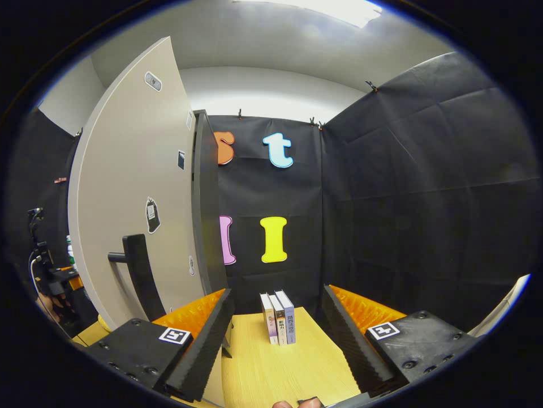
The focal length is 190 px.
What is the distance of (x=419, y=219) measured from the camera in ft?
1.563

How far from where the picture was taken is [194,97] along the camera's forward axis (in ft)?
3.297

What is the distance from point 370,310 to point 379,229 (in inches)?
28.59

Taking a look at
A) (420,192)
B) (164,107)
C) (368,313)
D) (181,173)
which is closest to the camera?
(368,313)

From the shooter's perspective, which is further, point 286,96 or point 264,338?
point 286,96

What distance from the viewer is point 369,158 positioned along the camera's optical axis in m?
0.736

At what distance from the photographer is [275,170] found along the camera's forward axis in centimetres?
110.3

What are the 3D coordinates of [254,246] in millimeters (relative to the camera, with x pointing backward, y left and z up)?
(-1033, 102, -285)

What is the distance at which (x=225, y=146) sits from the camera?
3.374 feet

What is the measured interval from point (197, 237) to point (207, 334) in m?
0.376

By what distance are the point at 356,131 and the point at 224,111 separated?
2.889 feet

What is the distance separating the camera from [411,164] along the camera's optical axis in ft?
1.654

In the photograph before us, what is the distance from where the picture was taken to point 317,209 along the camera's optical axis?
3.753 feet

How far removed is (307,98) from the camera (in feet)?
4.242

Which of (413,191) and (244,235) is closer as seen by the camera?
(413,191)

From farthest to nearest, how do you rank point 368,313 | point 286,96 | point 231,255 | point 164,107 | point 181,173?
point 286,96
point 231,255
point 181,173
point 164,107
point 368,313

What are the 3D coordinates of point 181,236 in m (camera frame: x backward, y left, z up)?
(-0.320, 0.178, -0.072)

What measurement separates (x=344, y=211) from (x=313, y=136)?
664mm

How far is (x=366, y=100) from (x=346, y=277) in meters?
1.081

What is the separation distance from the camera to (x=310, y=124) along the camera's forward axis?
1221 millimetres

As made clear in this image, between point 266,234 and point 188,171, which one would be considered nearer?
point 188,171

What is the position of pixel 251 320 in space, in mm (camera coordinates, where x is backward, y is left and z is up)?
(-736, 105, -668)

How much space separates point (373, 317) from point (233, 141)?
45.09 inches
